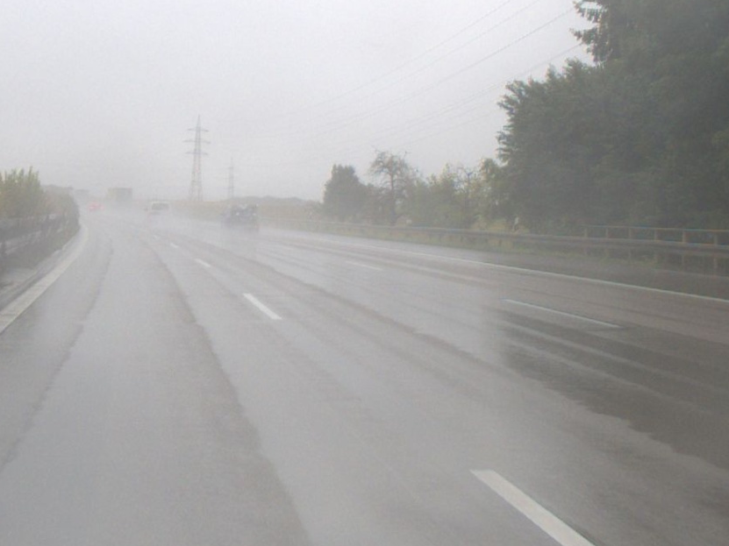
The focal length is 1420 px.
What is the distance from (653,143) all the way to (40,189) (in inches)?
996

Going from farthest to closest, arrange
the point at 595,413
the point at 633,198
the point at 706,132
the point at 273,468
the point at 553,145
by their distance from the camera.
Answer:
the point at 553,145, the point at 633,198, the point at 706,132, the point at 595,413, the point at 273,468

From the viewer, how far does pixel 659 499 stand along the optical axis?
7856 mm

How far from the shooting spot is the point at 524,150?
61.3m

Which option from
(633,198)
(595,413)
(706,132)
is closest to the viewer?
(595,413)

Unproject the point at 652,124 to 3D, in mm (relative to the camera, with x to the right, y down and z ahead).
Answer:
(10589, -5313, 54096)

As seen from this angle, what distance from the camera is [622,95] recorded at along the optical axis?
56.2 m

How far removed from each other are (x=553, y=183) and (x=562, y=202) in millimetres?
832

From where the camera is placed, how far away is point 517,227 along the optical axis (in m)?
54.5

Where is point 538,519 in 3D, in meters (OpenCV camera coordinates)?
(0.86, 1.18, 7.40)

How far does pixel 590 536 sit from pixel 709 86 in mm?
41411

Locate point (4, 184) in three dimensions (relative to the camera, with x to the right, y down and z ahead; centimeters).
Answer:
(-946, -222, 3653)

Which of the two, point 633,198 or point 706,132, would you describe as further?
point 633,198

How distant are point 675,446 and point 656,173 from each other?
4095cm

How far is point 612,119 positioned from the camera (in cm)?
5604

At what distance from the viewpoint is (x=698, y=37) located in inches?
1881

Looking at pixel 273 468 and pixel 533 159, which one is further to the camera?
pixel 533 159

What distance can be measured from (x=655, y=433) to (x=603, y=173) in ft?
149

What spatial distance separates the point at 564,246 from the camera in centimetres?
5053

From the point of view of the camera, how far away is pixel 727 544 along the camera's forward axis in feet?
22.5

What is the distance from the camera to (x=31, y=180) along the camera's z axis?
38925mm

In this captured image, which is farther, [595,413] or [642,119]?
[642,119]

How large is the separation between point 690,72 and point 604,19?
27.1 m
